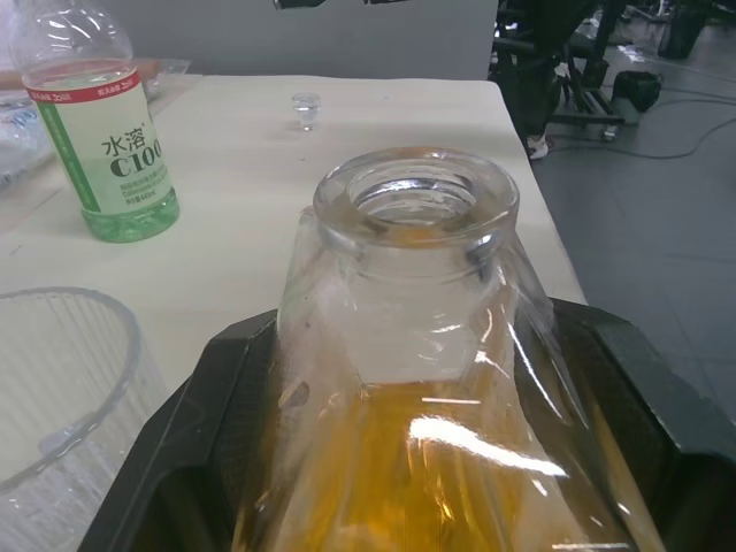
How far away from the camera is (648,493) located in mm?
61

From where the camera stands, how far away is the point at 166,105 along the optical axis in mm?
511

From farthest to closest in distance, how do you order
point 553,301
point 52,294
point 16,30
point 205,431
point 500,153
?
1. point 500,153
2. point 16,30
3. point 52,294
4. point 553,301
5. point 205,431

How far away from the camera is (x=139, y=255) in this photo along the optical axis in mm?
298

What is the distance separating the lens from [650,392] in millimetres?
62

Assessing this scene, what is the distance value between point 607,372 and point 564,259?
229 millimetres

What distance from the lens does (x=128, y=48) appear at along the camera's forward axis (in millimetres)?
266

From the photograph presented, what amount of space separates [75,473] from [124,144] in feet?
0.775

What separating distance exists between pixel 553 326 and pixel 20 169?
0.417m

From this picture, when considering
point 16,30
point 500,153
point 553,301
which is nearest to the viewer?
point 553,301

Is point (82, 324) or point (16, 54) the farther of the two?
point (16, 54)

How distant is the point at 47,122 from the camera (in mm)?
262

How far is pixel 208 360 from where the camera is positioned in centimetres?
7.1

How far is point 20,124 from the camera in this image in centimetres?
36.3

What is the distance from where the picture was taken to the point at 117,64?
0.856 feet

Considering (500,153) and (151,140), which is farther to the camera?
(500,153)

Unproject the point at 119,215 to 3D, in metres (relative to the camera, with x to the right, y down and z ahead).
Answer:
(-0.164, -0.041, 0.295)

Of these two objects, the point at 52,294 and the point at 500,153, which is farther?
the point at 500,153

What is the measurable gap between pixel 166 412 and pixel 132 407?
0.160ft

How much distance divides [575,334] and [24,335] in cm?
14.7

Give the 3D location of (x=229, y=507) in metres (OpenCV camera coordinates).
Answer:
(-0.019, 0.031, 0.061)

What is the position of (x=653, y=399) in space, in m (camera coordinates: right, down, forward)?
(0.039, 0.017, 0.061)
